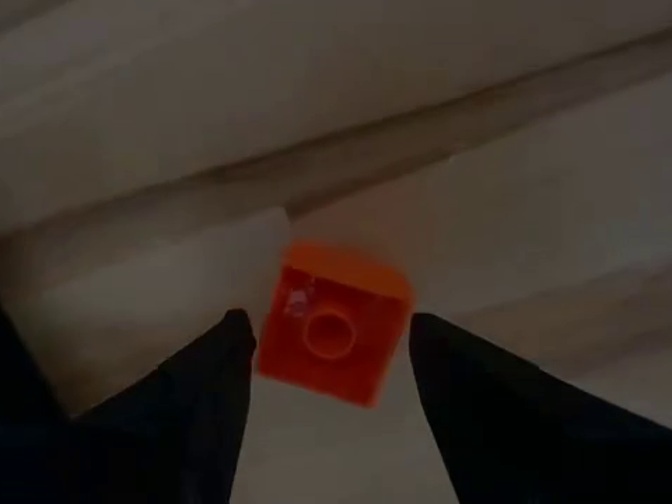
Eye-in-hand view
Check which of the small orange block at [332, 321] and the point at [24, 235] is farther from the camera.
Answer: The point at [24, 235] is the farther one.
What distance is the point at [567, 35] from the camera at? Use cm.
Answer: It's roughly 10.7 cm from the lens.
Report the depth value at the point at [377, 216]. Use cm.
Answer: Approximately 12.1 cm.
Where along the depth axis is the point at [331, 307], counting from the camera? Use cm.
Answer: The point at [331, 307] sits about 10.2 cm away.
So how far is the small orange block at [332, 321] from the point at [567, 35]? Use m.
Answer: About 0.083 m.
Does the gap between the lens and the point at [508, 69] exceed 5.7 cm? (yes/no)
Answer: Yes.
